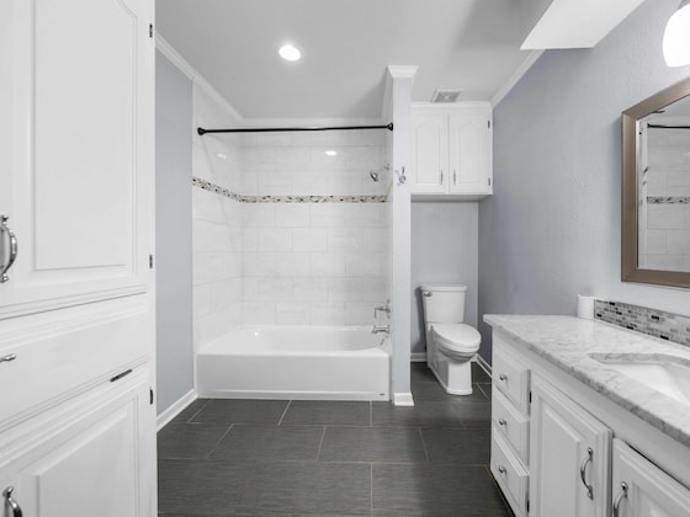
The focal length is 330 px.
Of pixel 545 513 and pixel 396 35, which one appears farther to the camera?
pixel 396 35

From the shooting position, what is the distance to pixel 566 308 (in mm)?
1828

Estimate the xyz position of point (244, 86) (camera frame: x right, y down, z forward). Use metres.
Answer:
(-0.81, -1.40, 2.72)

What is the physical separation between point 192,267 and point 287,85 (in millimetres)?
1624

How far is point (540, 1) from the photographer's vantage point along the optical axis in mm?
1436

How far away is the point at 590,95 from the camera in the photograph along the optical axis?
162 centimetres

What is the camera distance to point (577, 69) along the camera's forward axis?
1725mm

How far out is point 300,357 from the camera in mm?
2536

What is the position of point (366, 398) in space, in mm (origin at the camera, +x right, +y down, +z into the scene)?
(173, 1077, 2505)

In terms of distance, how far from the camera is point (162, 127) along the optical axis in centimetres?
222

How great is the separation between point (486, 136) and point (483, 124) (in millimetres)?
101

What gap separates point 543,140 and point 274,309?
9.16 feet

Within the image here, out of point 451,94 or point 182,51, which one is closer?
point 182,51

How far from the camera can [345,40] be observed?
6.79 feet

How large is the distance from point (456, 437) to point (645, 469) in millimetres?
1454

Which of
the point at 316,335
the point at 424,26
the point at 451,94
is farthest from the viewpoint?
the point at 316,335

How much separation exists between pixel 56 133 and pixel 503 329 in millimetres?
1584

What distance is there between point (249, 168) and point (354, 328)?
197 centimetres

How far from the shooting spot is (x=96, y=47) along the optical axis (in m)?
0.94

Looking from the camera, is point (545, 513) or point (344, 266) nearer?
point (545, 513)

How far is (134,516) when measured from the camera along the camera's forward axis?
1.10 metres

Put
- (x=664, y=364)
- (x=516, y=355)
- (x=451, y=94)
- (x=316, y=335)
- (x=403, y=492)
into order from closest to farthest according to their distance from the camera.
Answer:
(x=664, y=364) < (x=516, y=355) < (x=403, y=492) < (x=451, y=94) < (x=316, y=335)

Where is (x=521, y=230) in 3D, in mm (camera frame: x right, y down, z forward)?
(1341, -209, 2394)
